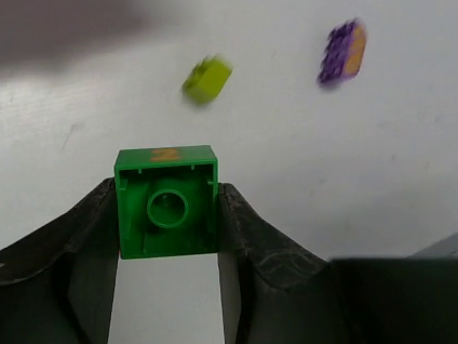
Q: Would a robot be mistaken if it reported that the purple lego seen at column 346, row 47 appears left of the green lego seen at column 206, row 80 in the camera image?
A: Yes
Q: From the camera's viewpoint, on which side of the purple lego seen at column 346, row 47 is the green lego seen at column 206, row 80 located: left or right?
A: Left
